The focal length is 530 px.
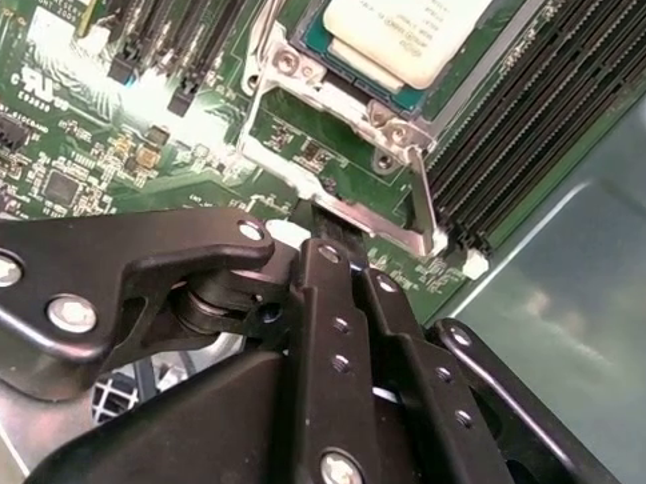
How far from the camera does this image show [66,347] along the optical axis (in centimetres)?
6.3

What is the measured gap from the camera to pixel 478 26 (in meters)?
0.18

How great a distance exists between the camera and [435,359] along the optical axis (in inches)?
3.97

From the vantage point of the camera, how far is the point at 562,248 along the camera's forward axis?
19.7 cm

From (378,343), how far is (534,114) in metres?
0.13

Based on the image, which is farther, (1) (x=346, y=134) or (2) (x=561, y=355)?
(1) (x=346, y=134)

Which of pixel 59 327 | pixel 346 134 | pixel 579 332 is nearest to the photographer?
pixel 59 327

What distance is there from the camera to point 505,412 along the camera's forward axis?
0.354 feet

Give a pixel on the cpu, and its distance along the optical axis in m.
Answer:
(425, 7), 0.169 m

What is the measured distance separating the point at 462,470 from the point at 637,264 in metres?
0.12

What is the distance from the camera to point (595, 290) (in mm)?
175

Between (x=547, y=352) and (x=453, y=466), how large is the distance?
11.9cm

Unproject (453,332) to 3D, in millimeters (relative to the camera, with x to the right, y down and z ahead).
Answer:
(29, 21, 123)

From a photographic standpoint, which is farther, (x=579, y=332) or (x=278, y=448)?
(x=579, y=332)

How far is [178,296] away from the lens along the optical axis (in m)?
0.11

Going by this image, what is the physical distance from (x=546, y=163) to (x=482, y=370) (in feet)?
0.39

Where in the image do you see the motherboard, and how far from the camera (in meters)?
[58,140], 0.189 meters

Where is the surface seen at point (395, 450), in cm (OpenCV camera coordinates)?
(1.1, 3.2, 8.2)

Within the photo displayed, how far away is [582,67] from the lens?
18.9 centimetres
